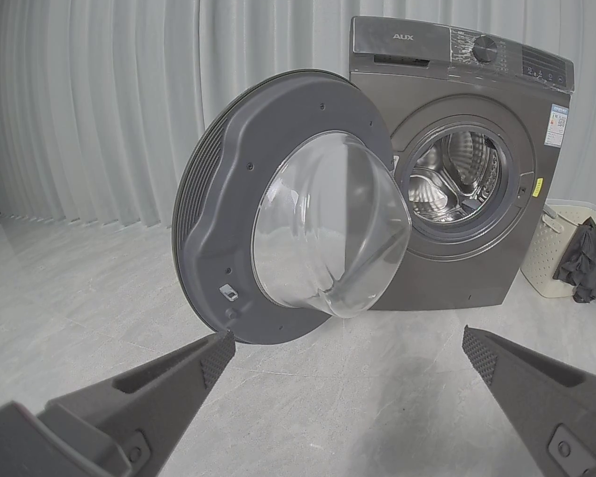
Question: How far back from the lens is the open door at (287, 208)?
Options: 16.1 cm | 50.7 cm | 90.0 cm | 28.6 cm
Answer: 28.6 cm

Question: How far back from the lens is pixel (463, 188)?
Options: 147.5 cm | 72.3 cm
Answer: 72.3 cm

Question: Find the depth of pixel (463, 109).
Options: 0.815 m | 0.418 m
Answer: 0.418 m

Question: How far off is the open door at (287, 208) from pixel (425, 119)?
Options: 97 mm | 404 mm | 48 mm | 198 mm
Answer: 404 mm

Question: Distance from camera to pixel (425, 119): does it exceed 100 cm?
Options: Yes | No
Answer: No

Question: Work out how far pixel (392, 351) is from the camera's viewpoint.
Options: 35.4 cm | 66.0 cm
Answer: 66.0 cm

